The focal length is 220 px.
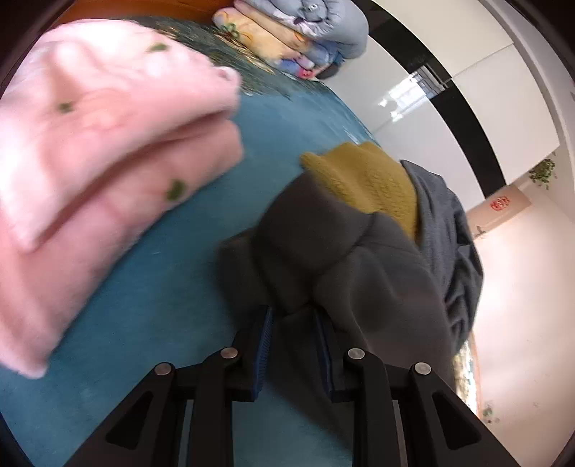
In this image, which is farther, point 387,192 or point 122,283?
point 387,192

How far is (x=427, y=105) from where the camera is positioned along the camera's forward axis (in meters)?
1.081

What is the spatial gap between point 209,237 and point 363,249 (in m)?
0.099

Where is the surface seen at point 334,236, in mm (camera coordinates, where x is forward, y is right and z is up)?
(115, 23, 9)

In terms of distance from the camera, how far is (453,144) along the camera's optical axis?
118.5cm

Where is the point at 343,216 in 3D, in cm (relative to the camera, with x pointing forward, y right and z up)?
(12.0, 3.0, 2.1)

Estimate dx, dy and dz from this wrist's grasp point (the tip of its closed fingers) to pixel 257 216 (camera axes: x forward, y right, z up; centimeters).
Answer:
(5.7, -2.7, 6.6)

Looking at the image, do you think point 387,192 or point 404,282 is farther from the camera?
point 387,192

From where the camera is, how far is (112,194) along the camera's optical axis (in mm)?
66

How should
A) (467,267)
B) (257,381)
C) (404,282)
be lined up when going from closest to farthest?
(257,381) → (404,282) → (467,267)

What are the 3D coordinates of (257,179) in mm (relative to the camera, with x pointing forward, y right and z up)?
(210, -32, 73)

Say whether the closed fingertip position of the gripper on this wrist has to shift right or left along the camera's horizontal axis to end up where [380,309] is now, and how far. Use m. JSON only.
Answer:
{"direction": "right", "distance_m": 0.050}

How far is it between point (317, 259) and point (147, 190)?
0.091m

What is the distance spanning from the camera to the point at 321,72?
81.3 centimetres

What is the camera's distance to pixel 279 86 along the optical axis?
463 millimetres

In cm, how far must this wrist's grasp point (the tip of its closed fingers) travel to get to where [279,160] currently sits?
19.9

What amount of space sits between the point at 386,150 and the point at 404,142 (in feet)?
0.526

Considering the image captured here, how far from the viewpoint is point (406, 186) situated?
0.926ft

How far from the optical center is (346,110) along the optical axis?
1.012 metres

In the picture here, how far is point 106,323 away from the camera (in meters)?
0.075

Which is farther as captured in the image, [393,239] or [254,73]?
[254,73]

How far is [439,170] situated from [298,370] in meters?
1.854

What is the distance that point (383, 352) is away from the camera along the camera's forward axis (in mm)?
110

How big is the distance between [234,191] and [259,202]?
27 mm

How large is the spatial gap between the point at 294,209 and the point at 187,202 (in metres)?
0.078

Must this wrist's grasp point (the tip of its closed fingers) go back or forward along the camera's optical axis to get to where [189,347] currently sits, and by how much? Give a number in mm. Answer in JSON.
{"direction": "back", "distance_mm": 29}

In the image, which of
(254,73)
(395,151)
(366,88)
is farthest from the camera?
(395,151)
